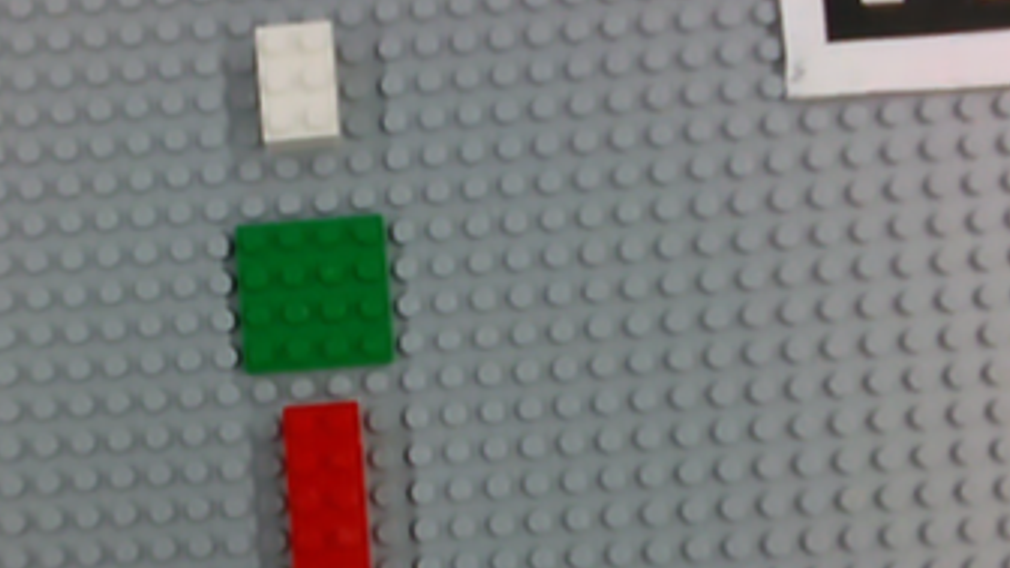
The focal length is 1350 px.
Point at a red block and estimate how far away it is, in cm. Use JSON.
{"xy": [326, 494], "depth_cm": 27.7}
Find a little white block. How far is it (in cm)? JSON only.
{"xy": [293, 43], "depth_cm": 28.3}
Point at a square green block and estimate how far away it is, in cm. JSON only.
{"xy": [314, 265], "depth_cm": 28.5}
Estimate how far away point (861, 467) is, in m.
0.280
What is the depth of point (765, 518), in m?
0.280
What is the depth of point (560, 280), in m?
0.286
